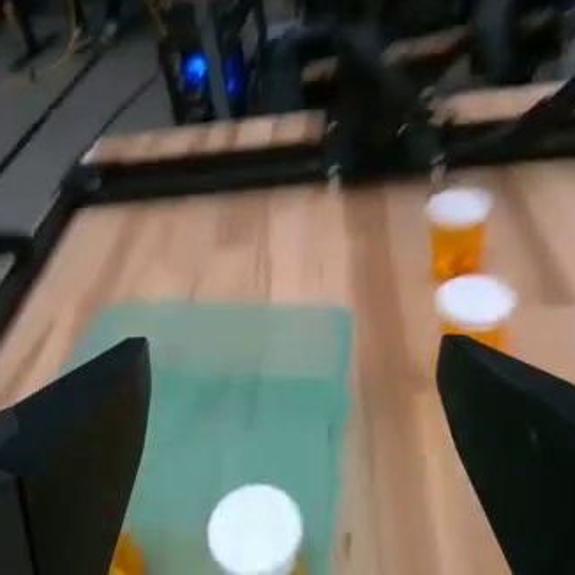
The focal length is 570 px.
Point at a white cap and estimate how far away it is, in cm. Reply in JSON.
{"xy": [256, 519], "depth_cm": 27.2}
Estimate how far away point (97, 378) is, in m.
0.086
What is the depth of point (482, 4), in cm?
37.4
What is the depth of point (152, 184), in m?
0.698
